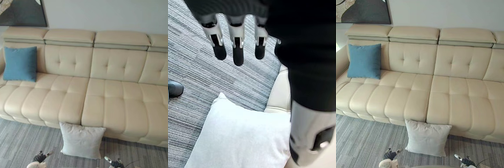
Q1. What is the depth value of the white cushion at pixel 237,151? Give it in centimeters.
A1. Approximately 38.7 cm

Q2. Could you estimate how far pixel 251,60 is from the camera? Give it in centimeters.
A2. Approximately 71.8 cm

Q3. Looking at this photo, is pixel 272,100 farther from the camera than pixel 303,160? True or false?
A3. True

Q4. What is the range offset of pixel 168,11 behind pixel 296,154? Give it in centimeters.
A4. Approximately 46.2 cm

